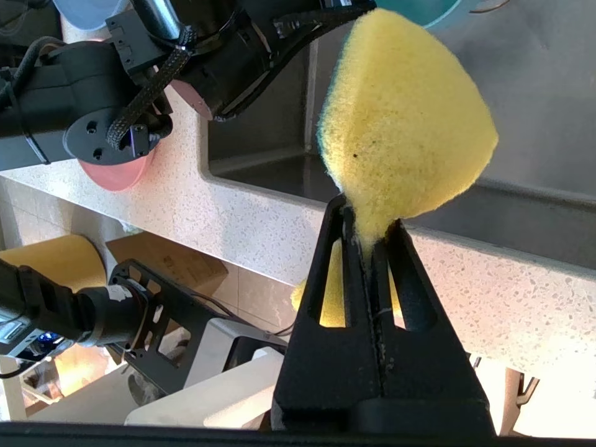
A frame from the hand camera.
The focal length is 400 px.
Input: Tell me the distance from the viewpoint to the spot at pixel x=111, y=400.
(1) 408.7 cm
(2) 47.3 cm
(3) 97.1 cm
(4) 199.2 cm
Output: (4) 199.2 cm
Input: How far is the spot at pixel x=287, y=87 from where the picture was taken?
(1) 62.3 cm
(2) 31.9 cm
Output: (1) 62.3 cm
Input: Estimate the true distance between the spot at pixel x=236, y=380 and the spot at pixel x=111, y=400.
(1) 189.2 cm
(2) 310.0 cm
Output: (1) 189.2 cm
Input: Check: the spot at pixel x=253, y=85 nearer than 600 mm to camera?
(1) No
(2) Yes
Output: (2) Yes
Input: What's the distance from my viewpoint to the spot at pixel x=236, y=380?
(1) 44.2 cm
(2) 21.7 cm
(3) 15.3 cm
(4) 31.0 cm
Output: (1) 44.2 cm
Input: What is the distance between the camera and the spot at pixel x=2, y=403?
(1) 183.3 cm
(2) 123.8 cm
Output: (2) 123.8 cm
